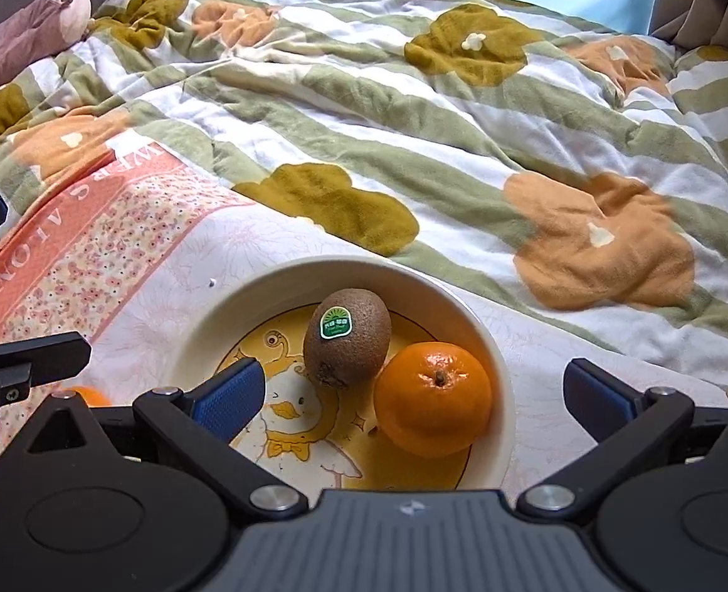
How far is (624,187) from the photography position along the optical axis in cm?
58.4

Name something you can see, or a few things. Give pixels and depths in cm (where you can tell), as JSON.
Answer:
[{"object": "cream bowl", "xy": [207, 322], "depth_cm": 28.3}, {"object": "pink plush toy", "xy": [27, 36]}, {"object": "brown kiwi", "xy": [348, 338], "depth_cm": 25.4}]

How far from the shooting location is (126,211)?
39.3 cm

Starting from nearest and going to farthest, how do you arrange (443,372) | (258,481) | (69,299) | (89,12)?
(258,481) → (443,372) → (69,299) → (89,12)

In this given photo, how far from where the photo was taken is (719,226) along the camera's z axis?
503 mm

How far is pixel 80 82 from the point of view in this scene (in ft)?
2.720

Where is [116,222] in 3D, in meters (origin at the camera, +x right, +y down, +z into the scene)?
(-0.231, -0.062, 0.388)

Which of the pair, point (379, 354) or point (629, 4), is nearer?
point (379, 354)

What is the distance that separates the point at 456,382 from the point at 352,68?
770 mm

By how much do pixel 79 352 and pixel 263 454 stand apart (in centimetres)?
13.9

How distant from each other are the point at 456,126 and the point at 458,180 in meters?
0.134

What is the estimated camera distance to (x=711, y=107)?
669mm

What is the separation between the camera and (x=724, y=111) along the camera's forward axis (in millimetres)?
644

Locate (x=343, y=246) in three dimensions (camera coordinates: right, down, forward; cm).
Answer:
(-1.7, -4.1, 38.7)

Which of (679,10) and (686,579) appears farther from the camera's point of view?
(679,10)

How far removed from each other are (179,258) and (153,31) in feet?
2.932

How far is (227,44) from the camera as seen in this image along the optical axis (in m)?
0.901

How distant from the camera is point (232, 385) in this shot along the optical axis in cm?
11.6
